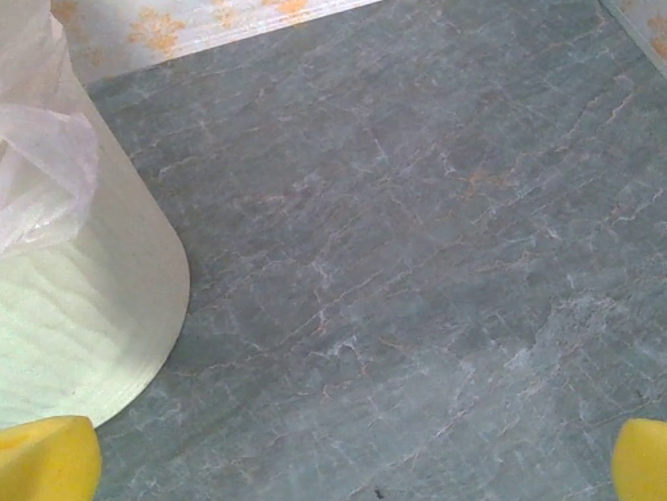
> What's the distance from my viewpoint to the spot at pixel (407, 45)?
around 52.9 cm
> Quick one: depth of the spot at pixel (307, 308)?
around 40.5 cm
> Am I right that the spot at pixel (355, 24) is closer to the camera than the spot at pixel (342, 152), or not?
no
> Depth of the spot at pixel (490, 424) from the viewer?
around 34.5 cm
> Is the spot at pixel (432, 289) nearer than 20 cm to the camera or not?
no
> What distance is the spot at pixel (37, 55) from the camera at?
around 21.9 cm
